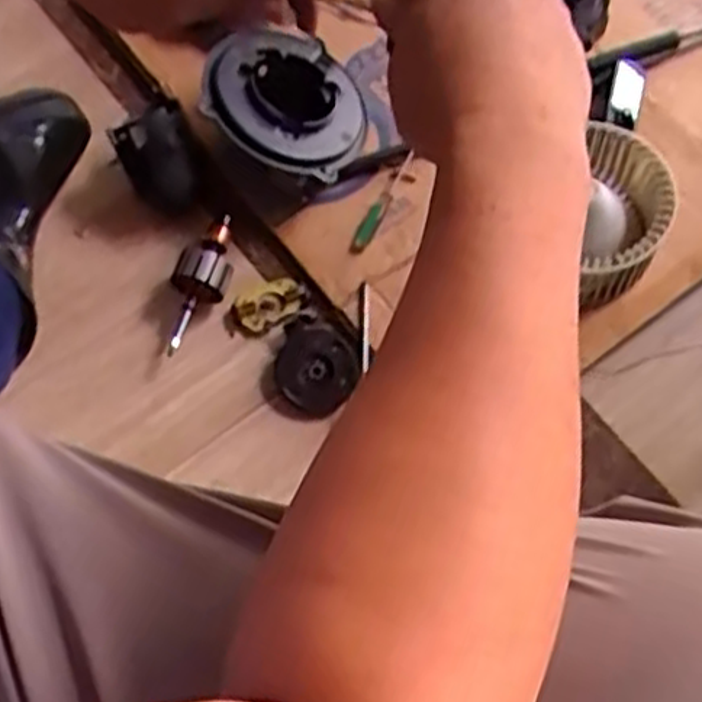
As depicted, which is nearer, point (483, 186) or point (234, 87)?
point (483, 186)

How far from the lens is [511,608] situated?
0.892 ft

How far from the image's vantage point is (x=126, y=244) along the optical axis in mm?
837

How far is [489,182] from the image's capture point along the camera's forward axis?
1.045ft

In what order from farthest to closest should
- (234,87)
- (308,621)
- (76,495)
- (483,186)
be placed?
1. (234,87)
2. (76,495)
3. (483,186)
4. (308,621)

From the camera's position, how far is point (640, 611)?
1.060 feet

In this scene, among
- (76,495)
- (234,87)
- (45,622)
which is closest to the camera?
(45,622)

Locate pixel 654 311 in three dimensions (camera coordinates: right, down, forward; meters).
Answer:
(0.278, -0.036, 0.894)

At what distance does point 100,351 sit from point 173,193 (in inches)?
5.93

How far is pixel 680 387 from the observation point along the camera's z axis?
883 mm

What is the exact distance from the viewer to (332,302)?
82.6 cm

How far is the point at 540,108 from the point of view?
12.99 inches

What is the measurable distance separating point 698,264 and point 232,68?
0.446 m

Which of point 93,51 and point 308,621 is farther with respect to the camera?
point 93,51

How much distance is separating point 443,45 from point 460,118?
1.29 inches

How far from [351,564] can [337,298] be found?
0.562 m

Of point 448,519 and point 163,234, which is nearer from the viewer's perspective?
point 448,519

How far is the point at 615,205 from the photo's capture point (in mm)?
809

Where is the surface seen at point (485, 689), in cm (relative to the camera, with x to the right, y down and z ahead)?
(3.6, 9.2, 26.0)

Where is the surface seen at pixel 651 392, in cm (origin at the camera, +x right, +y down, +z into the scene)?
(27.2, 3.7, 88.0)

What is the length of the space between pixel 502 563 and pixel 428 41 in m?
0.187

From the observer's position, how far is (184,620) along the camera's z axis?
0.365 metres

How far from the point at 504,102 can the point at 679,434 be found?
61.4 centimetres
